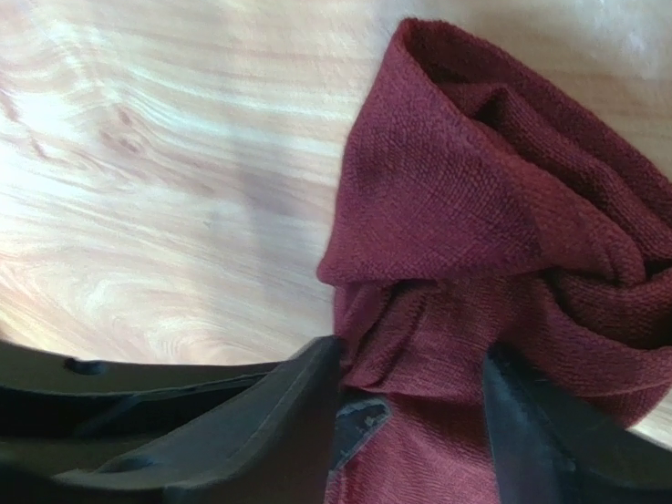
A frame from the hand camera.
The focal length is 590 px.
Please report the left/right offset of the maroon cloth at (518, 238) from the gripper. 2.0 cm right
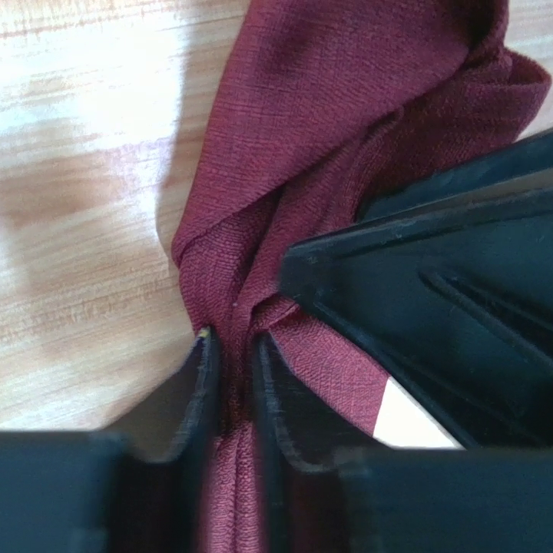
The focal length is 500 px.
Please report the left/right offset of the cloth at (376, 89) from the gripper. 3.6 cm right
